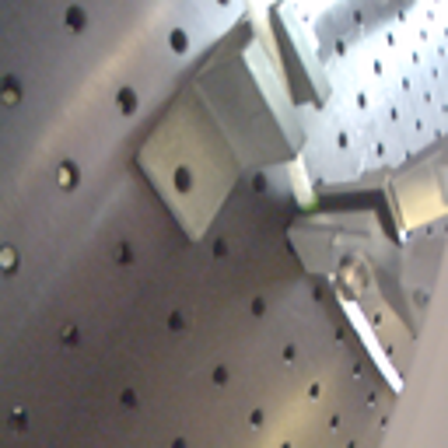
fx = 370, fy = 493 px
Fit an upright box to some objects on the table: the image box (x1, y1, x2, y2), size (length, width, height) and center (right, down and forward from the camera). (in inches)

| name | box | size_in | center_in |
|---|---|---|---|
| metal angle bracket | [136, 21, 304, 242] | [2.0, 1.2, 1.1] | [0.1, -0.9, 4.4] |

